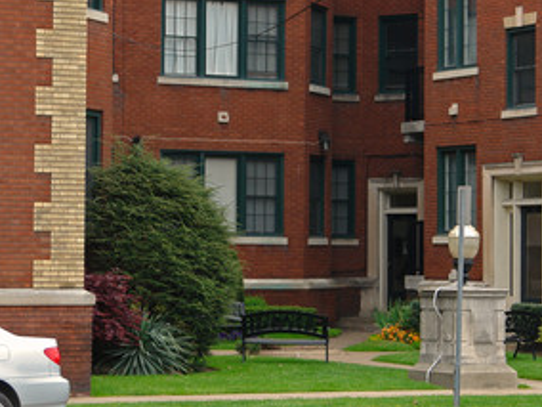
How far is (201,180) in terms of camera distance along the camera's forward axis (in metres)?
26.9

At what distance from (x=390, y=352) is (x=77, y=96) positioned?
10.6 meters

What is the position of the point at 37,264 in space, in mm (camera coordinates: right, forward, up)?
(-2984, 21925, -779)

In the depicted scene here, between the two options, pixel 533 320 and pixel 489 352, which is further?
pixel 533 320

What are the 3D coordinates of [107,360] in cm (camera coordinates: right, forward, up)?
(-234, 2456, -225)

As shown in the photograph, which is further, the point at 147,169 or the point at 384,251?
the point at 384,251

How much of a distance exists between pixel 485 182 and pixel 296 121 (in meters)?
5.29

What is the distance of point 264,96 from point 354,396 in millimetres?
15701

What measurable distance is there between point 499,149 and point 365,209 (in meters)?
6.51

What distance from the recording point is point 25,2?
22010mm

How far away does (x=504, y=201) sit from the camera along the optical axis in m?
33.1

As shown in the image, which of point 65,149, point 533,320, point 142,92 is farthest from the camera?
point 142,92

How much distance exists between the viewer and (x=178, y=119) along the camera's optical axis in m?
35.8

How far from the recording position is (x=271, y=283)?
3639 cm

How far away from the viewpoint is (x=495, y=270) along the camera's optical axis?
108ft

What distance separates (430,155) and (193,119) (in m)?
5.08

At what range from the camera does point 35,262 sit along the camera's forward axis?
71.9ft

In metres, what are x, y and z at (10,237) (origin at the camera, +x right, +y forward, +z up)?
(-3.31, 21.85, -0.43)

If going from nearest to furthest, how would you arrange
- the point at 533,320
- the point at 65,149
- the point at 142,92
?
the point at 65,149, the point at 533,320, the point at 142,92

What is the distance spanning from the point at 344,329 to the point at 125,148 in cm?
1207

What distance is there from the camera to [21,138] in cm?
2198

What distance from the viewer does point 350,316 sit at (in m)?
38.6
